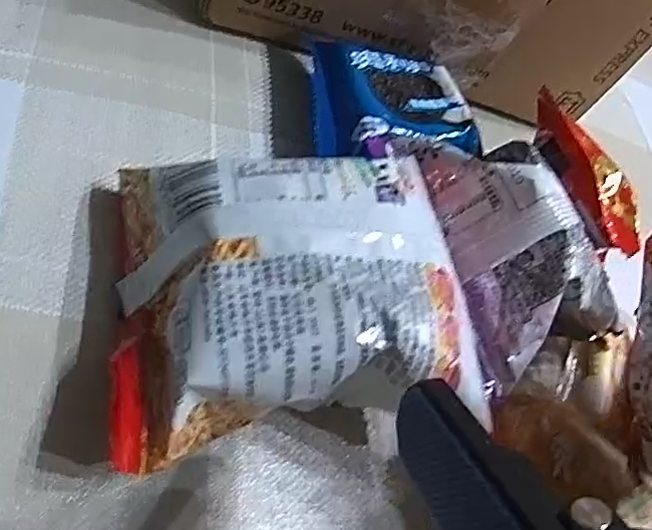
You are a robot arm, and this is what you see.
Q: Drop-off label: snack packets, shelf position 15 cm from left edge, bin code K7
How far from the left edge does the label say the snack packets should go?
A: 15 cm
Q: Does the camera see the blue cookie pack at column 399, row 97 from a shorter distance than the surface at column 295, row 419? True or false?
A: false
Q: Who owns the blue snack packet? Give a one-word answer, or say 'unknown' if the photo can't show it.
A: Unknown
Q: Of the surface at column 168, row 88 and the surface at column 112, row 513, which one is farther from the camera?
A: the surface at column 168, row 88
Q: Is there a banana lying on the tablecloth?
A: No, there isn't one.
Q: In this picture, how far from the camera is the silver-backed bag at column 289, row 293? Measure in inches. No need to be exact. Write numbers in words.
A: six inches
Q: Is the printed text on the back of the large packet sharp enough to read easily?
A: No, the small print is too blurry to read easily.
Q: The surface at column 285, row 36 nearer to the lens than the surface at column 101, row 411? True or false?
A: false
